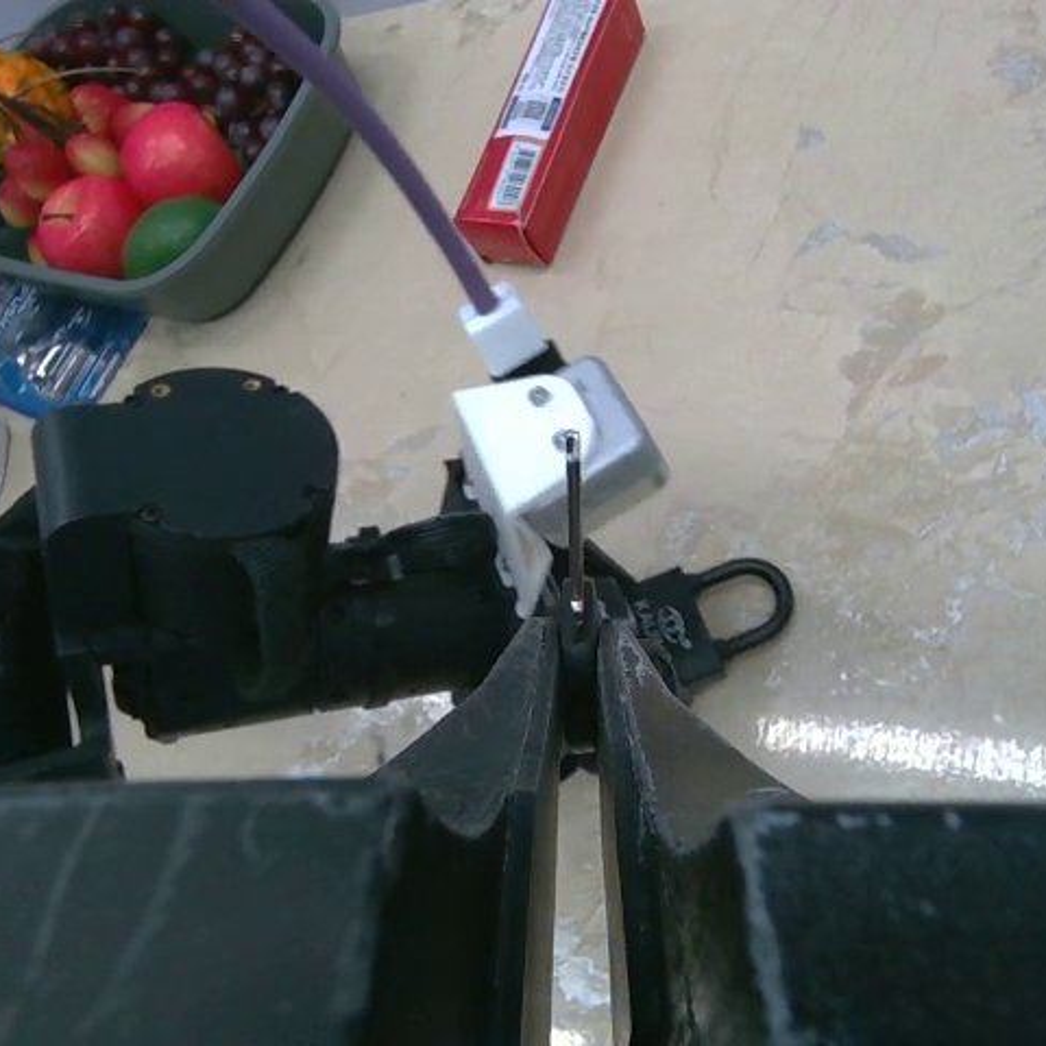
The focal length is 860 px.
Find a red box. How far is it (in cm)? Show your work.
Position in the image: (534, 164)
Edge pixels: (504, 107), (598, 147)
Span in the image = sqrt((598 - 504)^2 + (147 - 107)^2) = 102 px
True span: about 6.1 cm
Distance from the camera = focal length * true span / span in the image = 860 * 6.1 / 102 = 51.4 cm
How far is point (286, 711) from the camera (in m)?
0.269
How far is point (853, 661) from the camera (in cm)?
36.9
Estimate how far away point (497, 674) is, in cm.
11.4
